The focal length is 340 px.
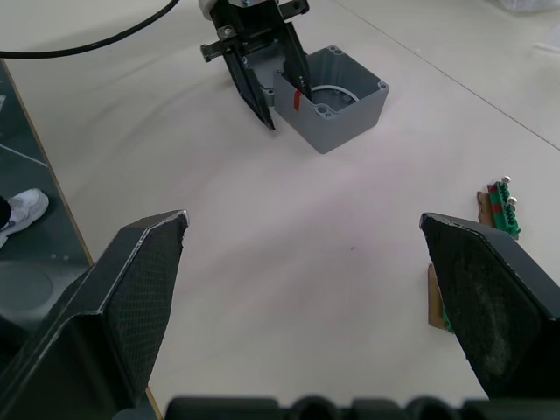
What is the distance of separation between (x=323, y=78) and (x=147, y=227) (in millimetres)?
297

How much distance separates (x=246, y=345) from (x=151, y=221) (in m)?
0.150

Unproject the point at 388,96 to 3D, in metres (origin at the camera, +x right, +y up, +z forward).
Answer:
(0.102, 0.106, 0.327)

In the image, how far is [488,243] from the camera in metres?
0.073

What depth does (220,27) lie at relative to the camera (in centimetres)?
28.5

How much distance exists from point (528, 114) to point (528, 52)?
109 millimetres

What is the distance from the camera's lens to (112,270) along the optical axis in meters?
0.065

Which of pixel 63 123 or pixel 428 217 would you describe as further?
pixel 63 123

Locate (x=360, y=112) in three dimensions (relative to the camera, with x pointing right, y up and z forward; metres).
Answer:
(0.068, 0.081, 0.291)

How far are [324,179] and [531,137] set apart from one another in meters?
0.192

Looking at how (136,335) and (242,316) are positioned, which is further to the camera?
(242,316)

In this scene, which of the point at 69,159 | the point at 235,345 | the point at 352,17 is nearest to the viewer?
the point at 235,345

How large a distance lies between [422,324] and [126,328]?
0.646 feet

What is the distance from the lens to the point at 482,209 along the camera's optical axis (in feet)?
0.853

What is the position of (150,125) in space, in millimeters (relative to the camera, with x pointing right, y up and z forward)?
(-120, 76, 315)

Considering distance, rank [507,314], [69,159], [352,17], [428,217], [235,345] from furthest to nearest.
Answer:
1. [352,17]
2. [69,159]
3. [235,345]
4. [428,217]
5. [507,314]

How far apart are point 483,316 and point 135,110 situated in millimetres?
331

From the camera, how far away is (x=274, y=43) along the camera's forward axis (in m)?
0.298

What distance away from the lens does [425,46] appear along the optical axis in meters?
0.380

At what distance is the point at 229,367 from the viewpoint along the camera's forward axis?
20.6 centimetres

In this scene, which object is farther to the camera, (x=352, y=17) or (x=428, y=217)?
(x=352, y=17)

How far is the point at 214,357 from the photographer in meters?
0.209

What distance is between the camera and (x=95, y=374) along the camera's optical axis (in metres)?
0.062
